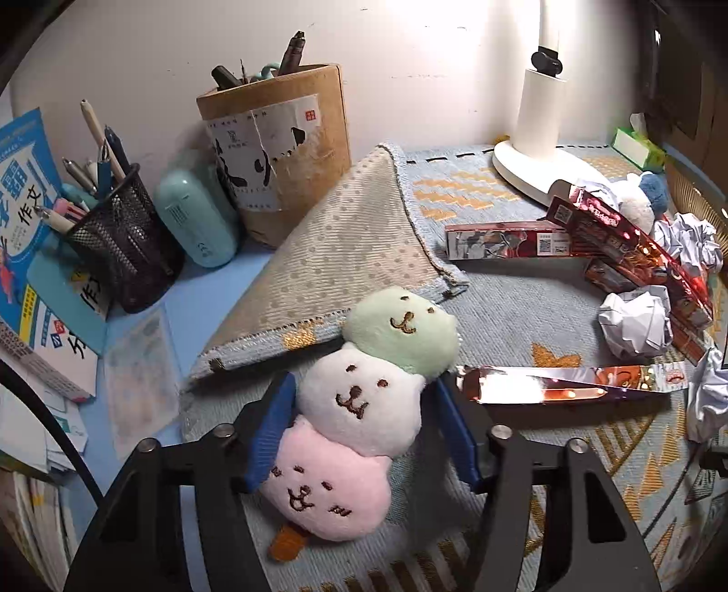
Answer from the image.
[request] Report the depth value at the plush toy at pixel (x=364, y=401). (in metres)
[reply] 0.092
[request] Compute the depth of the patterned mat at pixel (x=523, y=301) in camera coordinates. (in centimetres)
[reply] 14.7
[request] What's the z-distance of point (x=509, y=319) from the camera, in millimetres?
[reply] 141
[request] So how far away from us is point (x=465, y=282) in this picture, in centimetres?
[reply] 15.3
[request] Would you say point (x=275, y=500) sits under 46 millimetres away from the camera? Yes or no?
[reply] no
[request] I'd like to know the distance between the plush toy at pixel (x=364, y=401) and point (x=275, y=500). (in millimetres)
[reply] 49
